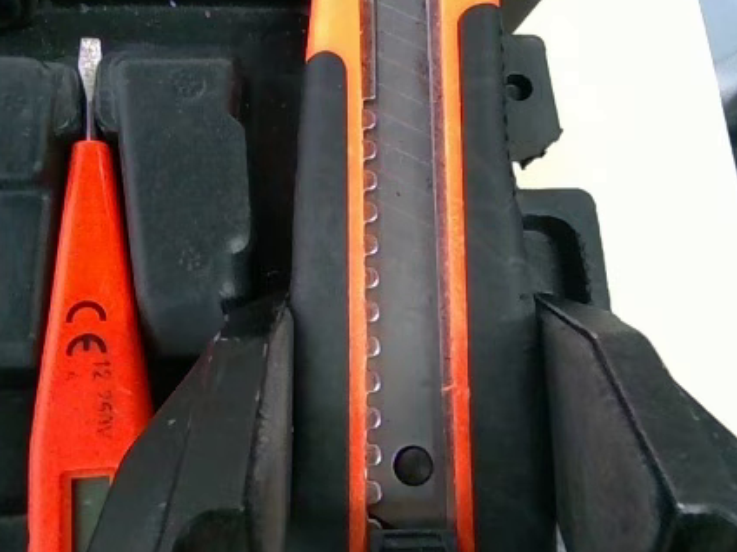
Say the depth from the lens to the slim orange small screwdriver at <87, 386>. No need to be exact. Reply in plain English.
The depth of the slim orange small screwdriver at <87, 386> is 9 cm.
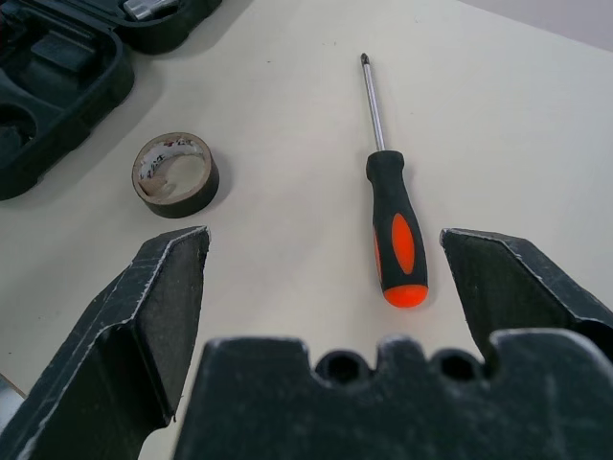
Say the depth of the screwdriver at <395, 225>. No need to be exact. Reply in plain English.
The depth of the screwdriver at <395, 225> is 20 cm.
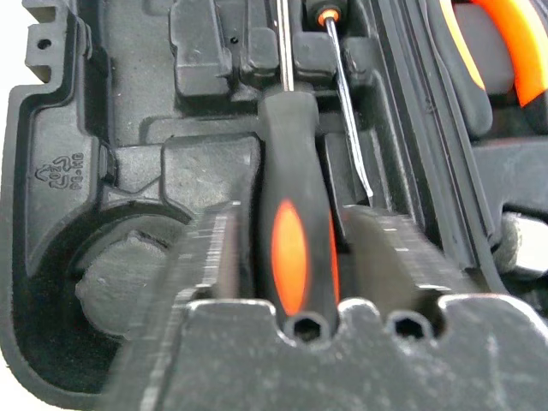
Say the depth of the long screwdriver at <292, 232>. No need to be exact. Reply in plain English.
The depth of the long screwdriver at <292, 232> is 10 cm.
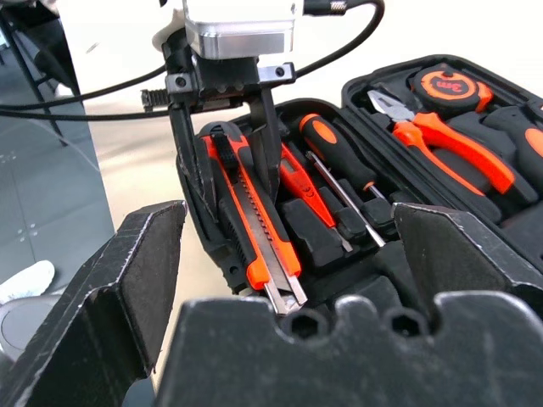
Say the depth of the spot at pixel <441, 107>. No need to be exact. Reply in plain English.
The depth of the spot at pixel <441, 107> is 28 cm.
